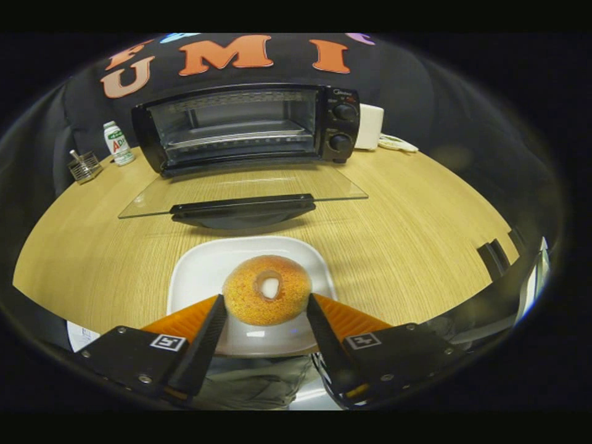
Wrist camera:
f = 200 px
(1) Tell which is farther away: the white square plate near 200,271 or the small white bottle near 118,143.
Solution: Given the white square plate near 200,271 and the small white bottle near 118,143, the farther one from the lens is the small white bottle.
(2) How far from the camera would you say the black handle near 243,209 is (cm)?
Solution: The black handle near 243,209 has a depth from the camera of 18.6 cm.
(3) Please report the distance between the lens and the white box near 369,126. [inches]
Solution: The white box near 369,126 appears at a camera distance of 16.1 in.
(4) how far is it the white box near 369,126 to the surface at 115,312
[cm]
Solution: Measured point to point, the white box near 369,126 and the surface at 115,312 are 58.7 cm apart.
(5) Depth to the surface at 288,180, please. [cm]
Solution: The depth of the surface at 288,180 is 31.0 cm.
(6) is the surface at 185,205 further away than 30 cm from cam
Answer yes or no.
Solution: No.
